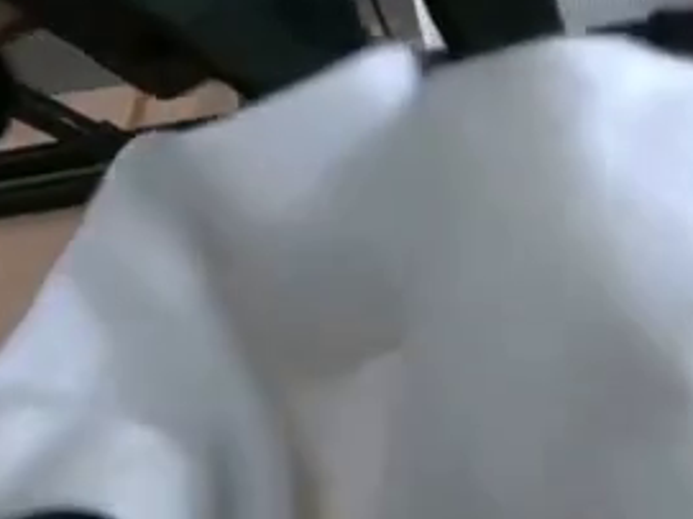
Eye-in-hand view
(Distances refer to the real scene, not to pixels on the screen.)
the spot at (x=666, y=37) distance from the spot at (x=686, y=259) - 381 mm.
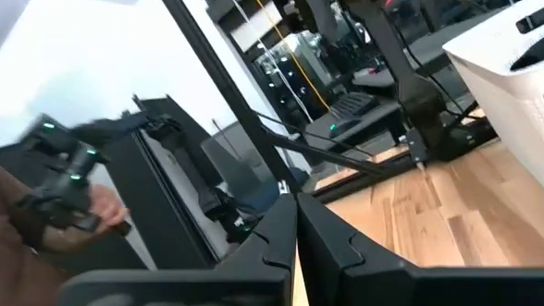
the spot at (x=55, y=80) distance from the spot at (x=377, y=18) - 3253 mm.
